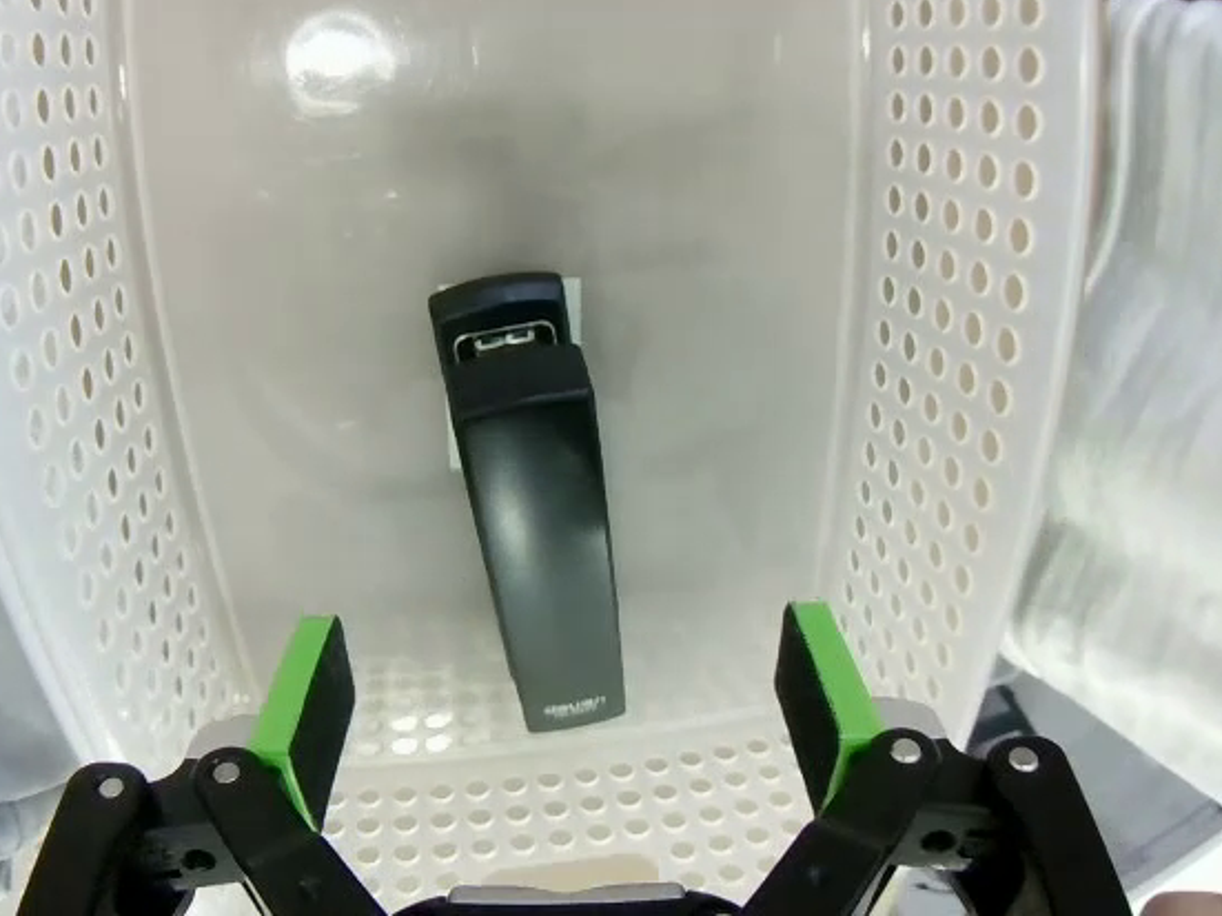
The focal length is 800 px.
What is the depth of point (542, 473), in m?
0.164
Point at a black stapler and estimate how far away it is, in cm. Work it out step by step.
Location: (533, 524)
Edge pixels: (473, 510), (603, 491)
Size in pixels = √((603 − 473)² + (510 − 491)²) = 131 px
Physical size ≈ 2.7 cm
Depth = focal length × physical size ÷ size in pixels = 800 × 2.7 ÷ 131 = 16.5 cm
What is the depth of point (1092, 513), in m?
0.300
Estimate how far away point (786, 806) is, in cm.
22.0
